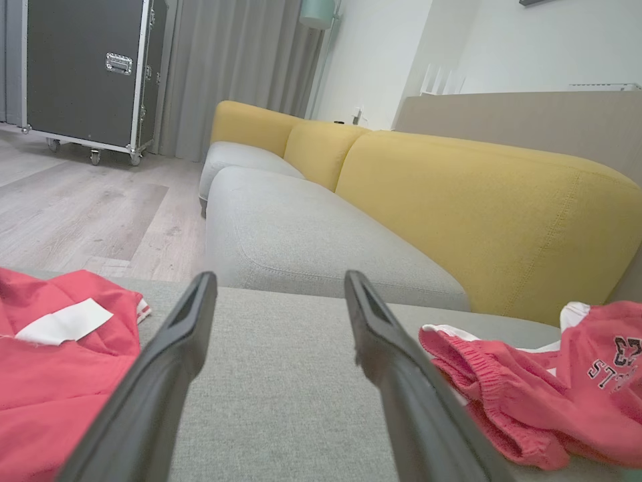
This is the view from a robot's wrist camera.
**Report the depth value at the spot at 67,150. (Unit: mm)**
It's 2277 mm away.

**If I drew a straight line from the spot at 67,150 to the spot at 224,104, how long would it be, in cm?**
126.5 cm

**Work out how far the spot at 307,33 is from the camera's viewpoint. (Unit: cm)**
The depth is 329.0 cm.

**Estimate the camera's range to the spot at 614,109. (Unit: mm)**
About 932 mm from the camera.

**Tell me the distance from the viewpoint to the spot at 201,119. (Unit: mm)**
Close to 3201 mm.

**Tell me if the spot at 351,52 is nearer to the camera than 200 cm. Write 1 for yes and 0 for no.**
0

